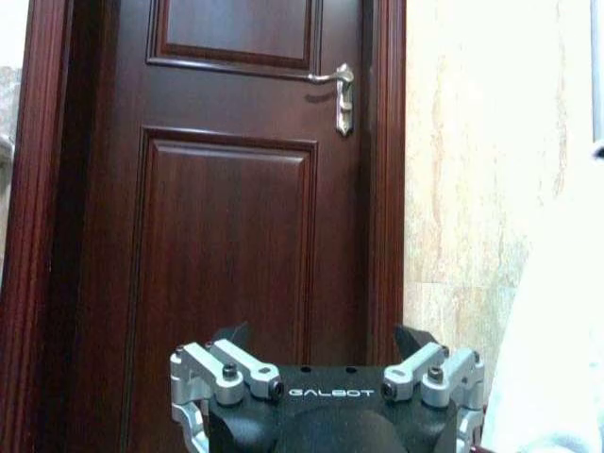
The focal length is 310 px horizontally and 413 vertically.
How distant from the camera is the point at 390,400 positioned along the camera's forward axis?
0.419 feet

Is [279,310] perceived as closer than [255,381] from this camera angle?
No

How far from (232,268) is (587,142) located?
90.4 cm

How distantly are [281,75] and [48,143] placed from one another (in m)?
0.534

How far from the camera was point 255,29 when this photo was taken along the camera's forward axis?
820 mm

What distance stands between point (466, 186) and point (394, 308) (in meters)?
0.280

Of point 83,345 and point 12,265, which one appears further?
point 83,345

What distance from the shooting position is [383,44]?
2.393 ft

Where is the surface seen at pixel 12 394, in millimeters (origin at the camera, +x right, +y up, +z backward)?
(-580, -239, -603)

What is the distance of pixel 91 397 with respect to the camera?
0.714m

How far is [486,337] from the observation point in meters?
0.704

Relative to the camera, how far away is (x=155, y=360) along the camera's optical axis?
0.740 meters

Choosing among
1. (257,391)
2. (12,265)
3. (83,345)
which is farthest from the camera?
(83,345)

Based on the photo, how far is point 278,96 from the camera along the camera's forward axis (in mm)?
810

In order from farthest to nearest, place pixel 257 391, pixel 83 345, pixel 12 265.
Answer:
pixel 83 345 → pixel 12 265 → pixel 257 391

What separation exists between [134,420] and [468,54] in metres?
1.038

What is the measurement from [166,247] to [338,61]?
1.879 feet

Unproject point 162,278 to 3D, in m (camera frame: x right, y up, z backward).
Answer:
(-0.358, -0.087, -0.751)

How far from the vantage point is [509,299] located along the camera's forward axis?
71.6cm

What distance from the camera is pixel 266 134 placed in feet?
2.625

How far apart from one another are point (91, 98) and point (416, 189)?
798 millimetres

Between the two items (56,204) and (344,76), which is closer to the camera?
(56,204)

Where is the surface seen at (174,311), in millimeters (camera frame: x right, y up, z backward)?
(-330, -147, -751)
